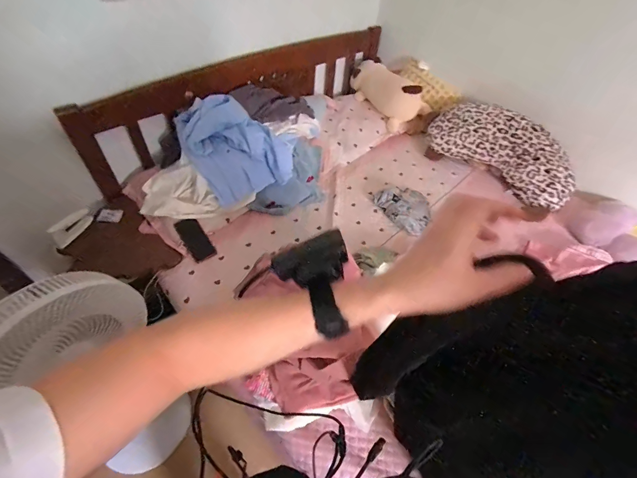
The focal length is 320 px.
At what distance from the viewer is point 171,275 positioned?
41.78 inches

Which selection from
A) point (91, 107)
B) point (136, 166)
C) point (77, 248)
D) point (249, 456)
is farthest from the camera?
point (136, 166)

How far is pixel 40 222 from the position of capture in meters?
1.01

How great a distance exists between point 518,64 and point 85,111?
1.73 m

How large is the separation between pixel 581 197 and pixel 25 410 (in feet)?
5.47

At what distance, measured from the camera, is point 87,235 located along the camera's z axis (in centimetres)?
113.1

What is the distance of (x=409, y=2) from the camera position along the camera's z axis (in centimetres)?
169.9

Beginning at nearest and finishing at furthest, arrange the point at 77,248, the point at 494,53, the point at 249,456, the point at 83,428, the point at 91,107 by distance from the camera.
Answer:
the point at 83,428, the point at 249,456, the point at 91,107, the point at 77,248, the point at 494,53

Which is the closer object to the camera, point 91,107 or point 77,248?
point 91,107

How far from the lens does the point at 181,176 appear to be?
3.617ft

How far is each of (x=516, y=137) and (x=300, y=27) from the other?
108.9 cm

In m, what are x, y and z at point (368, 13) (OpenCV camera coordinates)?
(0.264, -1.186, 1.679)

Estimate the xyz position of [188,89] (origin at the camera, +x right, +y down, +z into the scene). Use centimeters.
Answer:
(-49.0, -56.3, 120.1)

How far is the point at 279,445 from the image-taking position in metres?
0.74

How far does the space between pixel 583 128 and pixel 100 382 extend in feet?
5.99

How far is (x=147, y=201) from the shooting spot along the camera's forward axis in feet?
3.69

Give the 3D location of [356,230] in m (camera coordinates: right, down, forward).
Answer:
(0.143, -0.031, 1.186)

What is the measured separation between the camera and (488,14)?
1388 mm

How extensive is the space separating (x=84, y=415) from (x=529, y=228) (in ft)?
5.11

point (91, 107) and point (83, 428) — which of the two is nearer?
point (83, 428)

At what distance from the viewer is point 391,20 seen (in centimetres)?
175.8

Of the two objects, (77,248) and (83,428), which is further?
(77,248)

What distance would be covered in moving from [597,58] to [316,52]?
119.0 cm
